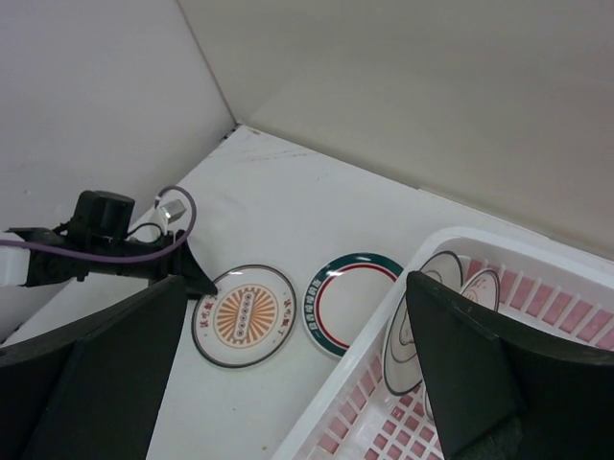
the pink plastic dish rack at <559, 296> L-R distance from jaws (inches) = right: 12
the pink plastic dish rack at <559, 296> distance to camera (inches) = 17
